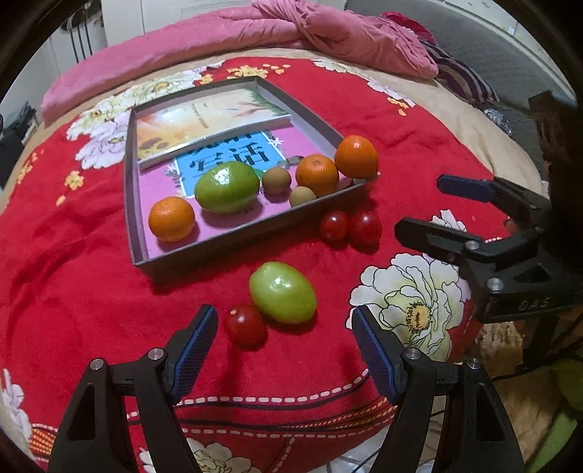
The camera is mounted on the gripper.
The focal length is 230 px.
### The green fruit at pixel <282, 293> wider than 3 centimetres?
yes

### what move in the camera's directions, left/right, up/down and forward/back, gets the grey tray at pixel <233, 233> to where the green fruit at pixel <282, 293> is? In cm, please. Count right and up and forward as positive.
(3.4, -4.0, -0.8)

